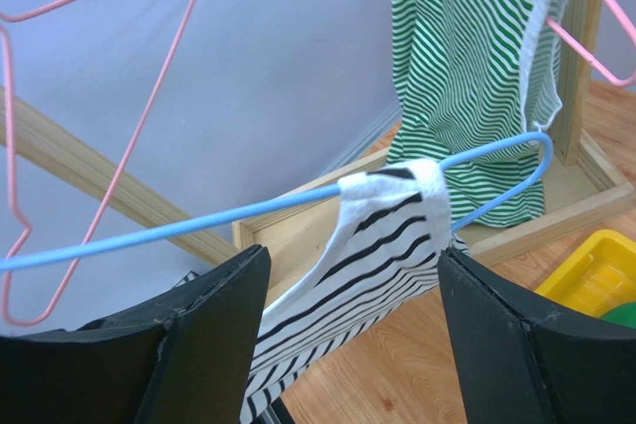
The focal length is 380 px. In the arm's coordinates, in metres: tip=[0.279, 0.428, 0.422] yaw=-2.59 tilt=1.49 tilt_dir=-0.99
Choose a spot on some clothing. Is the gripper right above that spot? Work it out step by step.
Clothing: pixel (374, 270)
Spot straight below the gripper: (469, 398)
Offset right in the image ≈ -0.003 m
Offset up in the image ≈ 0.012 m
Image right, in the arm's axes = (cos(yaw), sin(yaw)) = (cos(-2.59), sin(-2.59)) = (-0.852, -0.524)
Image up, in the arm's axes = (-sin(yaw), cos(yaw)) = (0.524, -0.852)
Move = offset right × image right + offset up × image up = -0.003 × (-0.852, -0.524) + 0.012 × (0.524, -0.852) = (0.009, -0.009) m
Target = tip + move = (0.279, 0.428) + (0.009, -0.009) = (0.288, 0.419) m
Length of the move = √(0.009² + (-0.009)²) = 0.013 m
Lined up (within 0.02 m)? 0.013 < 0.02, so yes
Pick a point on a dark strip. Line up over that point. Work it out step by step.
Dark strip: pixel (416, 198)
Spot straight below the gripper: (469, 398)
Offset right in the image ≈ 0.027 m (measured in the arm's xy plane; from this camera angle, the point appears left of the landing spot)
Offset up in the image ≈ 0.027 m
Image right, in the arm's axes = (cos(yaw), sin(yaw)) = (cos(-2.59), sin(-2.59)) = (-0.852, -0.524)
Image up, in the arm's axes = (-sin(yaw), cos(yaw)) = (0.524, -0.852)
Move = offset right × image right + offset up × image up = 0.027 × (-0.852, -0.524) + 0.027 × (0.524, -0.852) = (-0.009, -0.037) m
Target = tip + move = (0.279, 0.428) + (-0.009, -0.037) = (0.270, 0.391) m
Length of the move = √((-0.009)² + (-0.037)²) = 0.038 m
Lined up before the move (within 0.02 m)? 0.038 ≥ 0.02, so no
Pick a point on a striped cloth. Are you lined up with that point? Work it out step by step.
Striped cloth: pixel (476, 46)
Spot straight below the gripper: (469, 398)
Offset right in the image ≈ 0.085 m
Offset up in the image ≈ 0.262 m
Image right, in the arm's axes = (cos(yaw), sin(yaw)) = (cos(-2.59), sin(-2.59)) = (-0.852, -0.524)
Image up, in the arm's axes = (-sin(yaw), cos(yaw)) = (0.524, -0.852)
Move = offset right × image right + offset up × image up = 0.085 × (-0.852, -0.524) + 0.262 × (0.524, -0.852) = (0.065, -0.268) m
Target = tip + move = (0.279, 0.428) + (0.065, -0.268) = (0.344, 0.160) m
Length of the move = √(0.065² + (-0.268)²) = 0.276 m
Lined up (within 0.02 m)? 0.276 ≥ 0.02, so no
